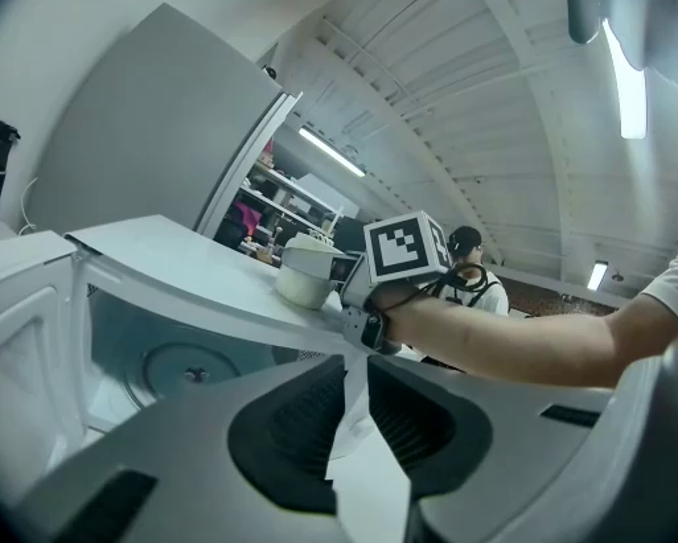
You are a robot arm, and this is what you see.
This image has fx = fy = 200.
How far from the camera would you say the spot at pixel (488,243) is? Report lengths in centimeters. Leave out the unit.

352

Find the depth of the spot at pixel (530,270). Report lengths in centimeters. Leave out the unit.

335

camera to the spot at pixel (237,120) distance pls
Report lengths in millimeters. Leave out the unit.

452

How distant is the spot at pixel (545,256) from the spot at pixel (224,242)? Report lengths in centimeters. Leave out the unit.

534

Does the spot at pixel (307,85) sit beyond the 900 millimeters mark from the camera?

yes

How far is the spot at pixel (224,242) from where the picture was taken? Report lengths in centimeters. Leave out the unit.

174

